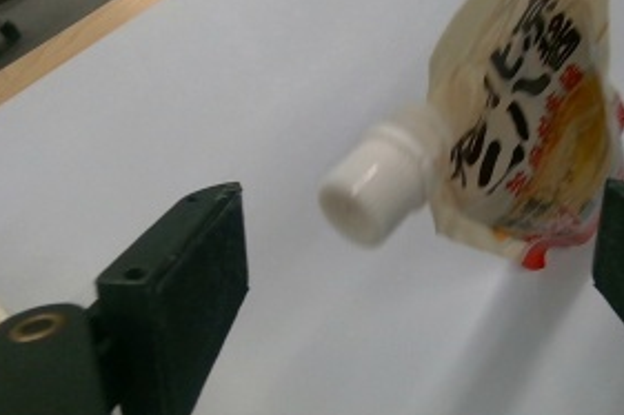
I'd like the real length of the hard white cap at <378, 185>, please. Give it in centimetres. 3.2
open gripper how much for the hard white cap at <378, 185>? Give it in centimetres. 1.8
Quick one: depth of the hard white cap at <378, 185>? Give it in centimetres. 9.6
